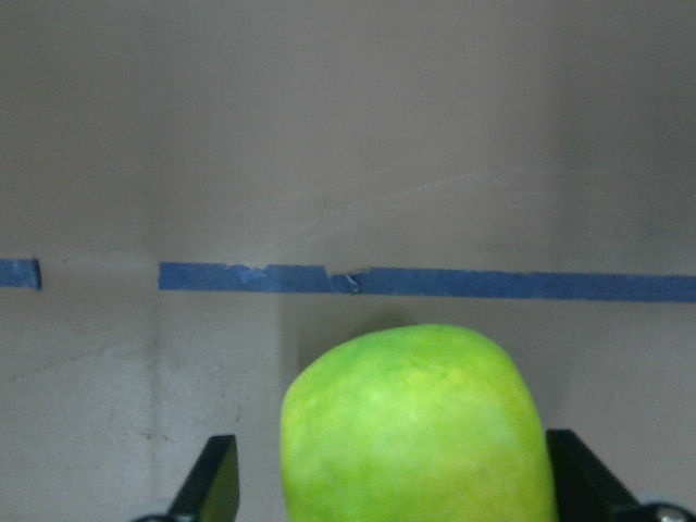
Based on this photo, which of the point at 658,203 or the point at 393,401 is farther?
the point at 658,203

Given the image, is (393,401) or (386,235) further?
(386,235)

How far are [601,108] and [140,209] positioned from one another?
0.553 ft

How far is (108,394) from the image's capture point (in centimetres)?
18.4

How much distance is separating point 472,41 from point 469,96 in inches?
0.74

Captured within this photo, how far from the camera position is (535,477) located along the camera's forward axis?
0.446 ft

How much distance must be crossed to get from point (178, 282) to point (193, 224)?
0.84 inches

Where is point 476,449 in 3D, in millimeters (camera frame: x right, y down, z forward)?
(34, 50, 135)

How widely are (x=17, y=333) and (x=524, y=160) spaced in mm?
193

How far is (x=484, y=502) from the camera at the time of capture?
0.131 meters

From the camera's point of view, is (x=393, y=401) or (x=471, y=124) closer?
(x=393, y=401)

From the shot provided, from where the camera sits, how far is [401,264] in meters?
0.183

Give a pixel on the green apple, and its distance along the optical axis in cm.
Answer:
[420,430], 13.7 cm

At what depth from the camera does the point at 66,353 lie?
0.183 m

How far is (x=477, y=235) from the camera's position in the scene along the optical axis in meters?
0.183

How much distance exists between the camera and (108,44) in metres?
0.176

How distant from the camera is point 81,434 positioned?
18.5 centimetres

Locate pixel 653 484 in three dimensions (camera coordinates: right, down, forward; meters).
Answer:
(0.115, 0.085, 0.191)
